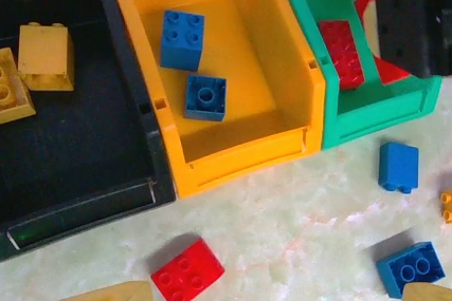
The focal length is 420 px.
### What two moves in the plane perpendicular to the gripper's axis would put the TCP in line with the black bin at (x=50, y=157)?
left by 172 millimetres / down by 87 millimetres

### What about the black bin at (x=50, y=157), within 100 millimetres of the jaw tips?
no

